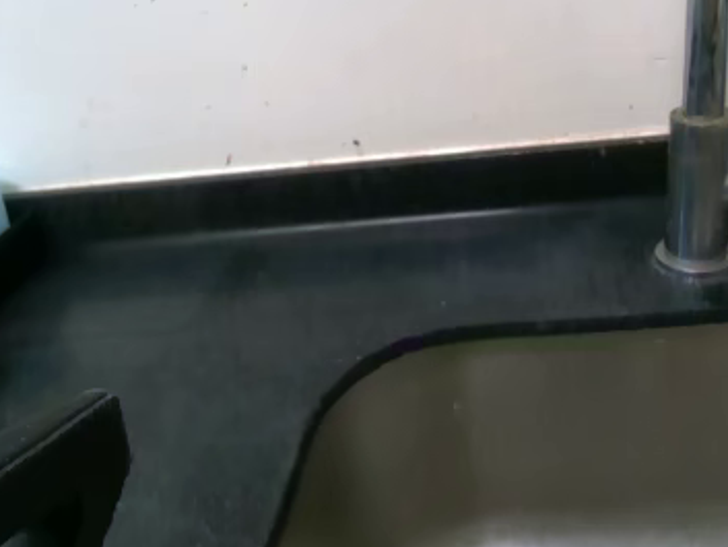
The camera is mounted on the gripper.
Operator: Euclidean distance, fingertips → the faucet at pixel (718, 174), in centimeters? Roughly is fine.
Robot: 33 centimetres
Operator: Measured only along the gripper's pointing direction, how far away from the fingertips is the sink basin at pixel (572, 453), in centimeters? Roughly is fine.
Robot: 23 centimetres
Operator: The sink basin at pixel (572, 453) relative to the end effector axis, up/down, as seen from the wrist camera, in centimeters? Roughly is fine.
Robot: down 26 centimetres
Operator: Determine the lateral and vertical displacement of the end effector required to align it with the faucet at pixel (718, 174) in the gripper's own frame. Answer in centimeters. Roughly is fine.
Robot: right 15 centimetres, down 9 centimetres
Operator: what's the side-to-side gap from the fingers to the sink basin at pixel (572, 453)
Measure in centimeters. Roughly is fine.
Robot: right 7 centimetres
